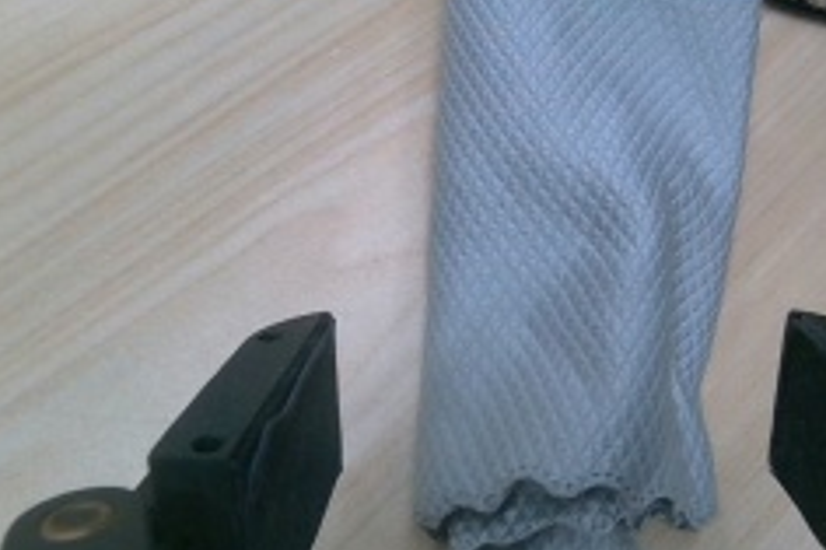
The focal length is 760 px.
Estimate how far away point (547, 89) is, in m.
0.158
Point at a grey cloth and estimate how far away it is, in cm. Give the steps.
Position in the image: (600, 15)
Opposite edges: (436, 244), (722, 270)
Apparent size = √((722 - 436)² + (270 - 244)²) = 287 px
Real size ≈ 6.0 cm
Depth = focal length × real size / apparent size = 760 × 6.0 / 287 = 15.9 cm
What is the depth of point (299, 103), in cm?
16.8
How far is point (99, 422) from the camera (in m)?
0.142
